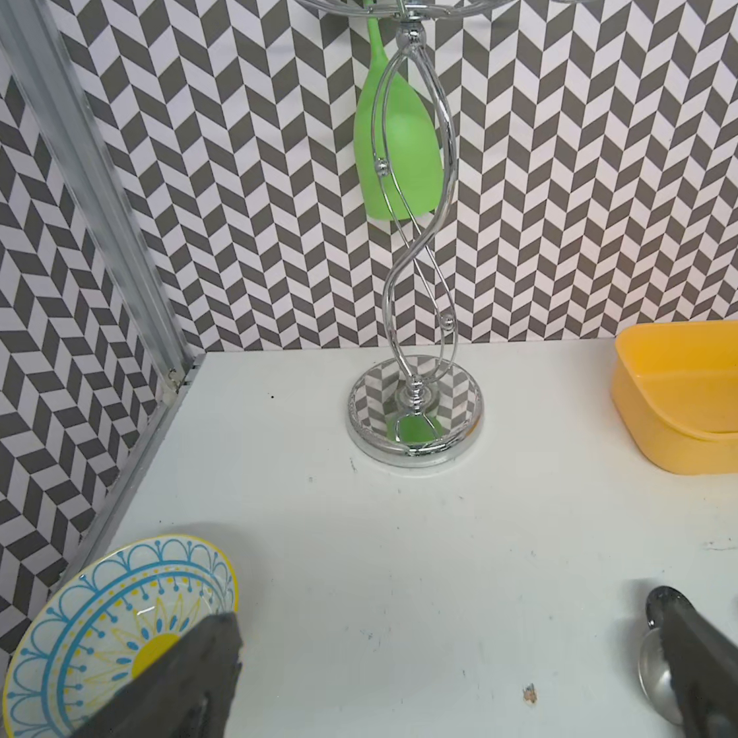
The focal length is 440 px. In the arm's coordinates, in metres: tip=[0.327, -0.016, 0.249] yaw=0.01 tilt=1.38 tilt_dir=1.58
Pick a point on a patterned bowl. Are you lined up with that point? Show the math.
Patterned bowl: at (113, 624)
Spot straight below the gripper: below the picture
Error right in the picture ≈ -0.213 m
Error up in the picture ≈ 0.093 m
Picture right, in the arm's axes = (cos(yaw), sin(yaw)) = (cos(0.01), sin(0.01)) = (1.000, 0.010)
Picture up, in the arm's axes = (-sin(yaw), cos(yaw)) = (-0.010, 1.000)
Move = error right * picture right + error up * picture up = -0.213 * (1.000, 0.010) + 0.093 * (-0.010, 1.000) = (-0.214, 0.091) m
Goal = tip + move = (0.327, -0.016) + (-0.214, 0.091) = (0.113, 0.075) m
Length of the move = sqrt((-0.214)^2 + 0.091^2) = 0.233 m
Lined up (within 0.02 m)? 0.233 >= 0.02, so no
